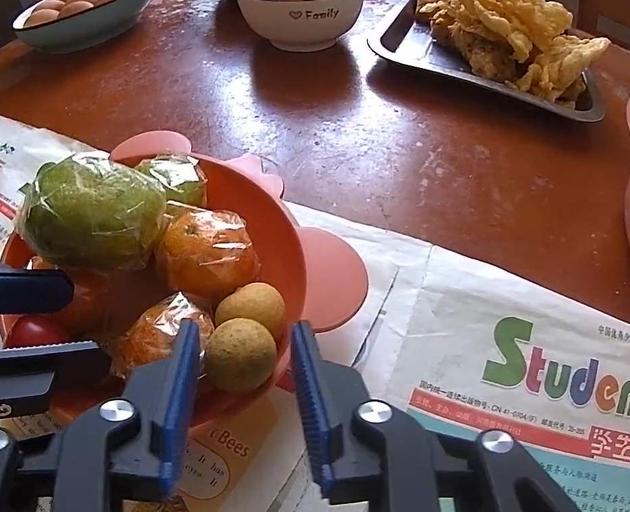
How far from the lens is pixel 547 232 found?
206 millimetres

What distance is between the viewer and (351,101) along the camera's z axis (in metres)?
0.278

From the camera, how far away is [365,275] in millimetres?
160

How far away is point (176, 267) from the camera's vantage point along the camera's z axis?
0.488 ft

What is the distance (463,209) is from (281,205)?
103 mm

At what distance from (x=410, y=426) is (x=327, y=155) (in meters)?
0.188

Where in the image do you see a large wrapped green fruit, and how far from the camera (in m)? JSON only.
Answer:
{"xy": [93, 211], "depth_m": 0.125}

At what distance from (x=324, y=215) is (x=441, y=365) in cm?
9.5

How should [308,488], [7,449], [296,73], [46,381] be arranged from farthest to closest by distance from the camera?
[296,73], [308,488], [46,381], [7,449]

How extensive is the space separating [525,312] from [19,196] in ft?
0.964

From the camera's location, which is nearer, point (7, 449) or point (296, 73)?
point (7, 449)

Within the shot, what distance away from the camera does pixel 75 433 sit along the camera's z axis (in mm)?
65

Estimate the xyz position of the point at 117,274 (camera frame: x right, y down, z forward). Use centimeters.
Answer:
(-8.1, 0.8, 15.7)

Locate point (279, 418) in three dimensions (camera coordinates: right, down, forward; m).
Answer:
(-0.012, 0.062, 0.148)

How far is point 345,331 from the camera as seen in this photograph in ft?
0.556

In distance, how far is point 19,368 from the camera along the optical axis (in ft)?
0.300

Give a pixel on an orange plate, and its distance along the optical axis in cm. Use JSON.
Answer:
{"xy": [282, 245], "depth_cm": 17.2}

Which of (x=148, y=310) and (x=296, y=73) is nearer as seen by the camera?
(x=148, y=310)

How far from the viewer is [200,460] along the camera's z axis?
13.7 centimetres
